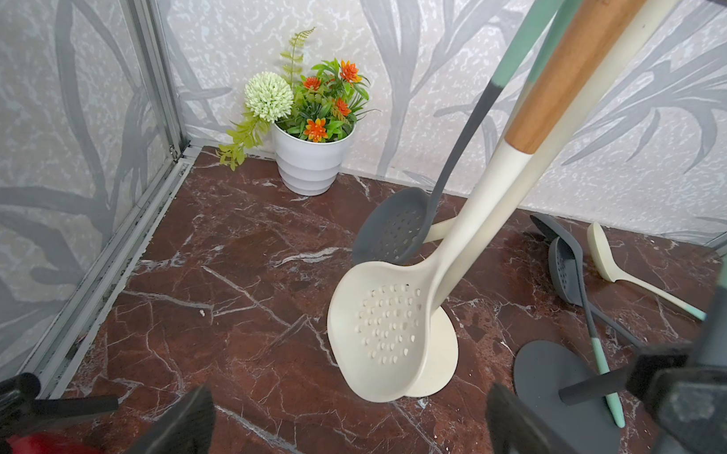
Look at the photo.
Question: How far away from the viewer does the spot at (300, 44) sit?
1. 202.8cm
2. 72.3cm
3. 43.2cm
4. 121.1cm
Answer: 3

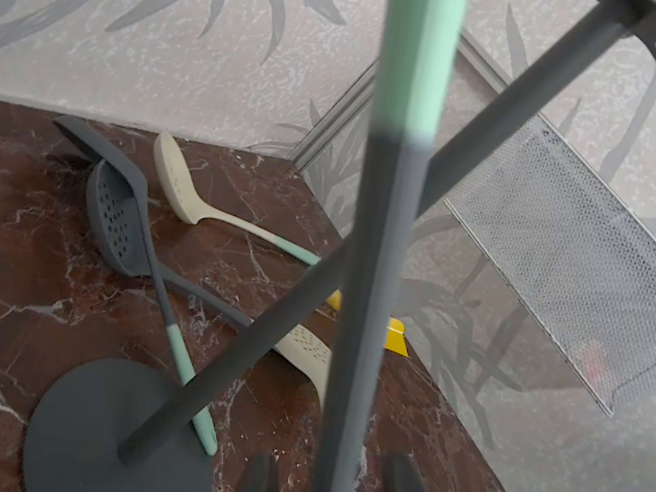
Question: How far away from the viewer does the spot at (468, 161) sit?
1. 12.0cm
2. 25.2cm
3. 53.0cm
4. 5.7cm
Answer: 2

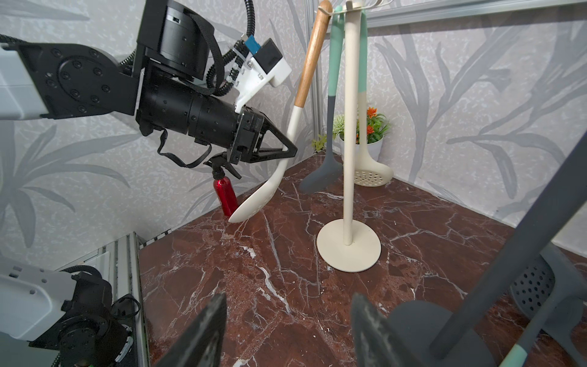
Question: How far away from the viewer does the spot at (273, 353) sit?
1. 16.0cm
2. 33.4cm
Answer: 2

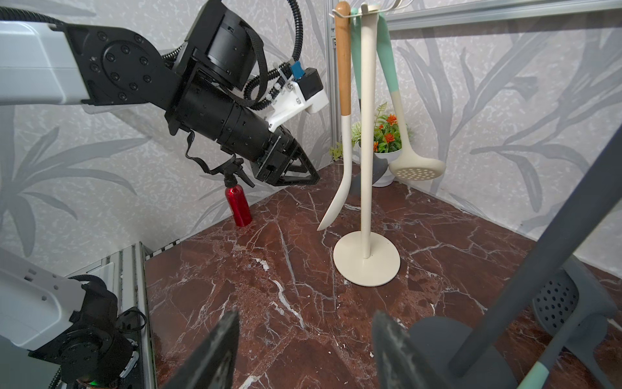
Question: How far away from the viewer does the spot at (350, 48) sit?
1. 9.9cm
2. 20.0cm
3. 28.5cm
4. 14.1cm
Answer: 3

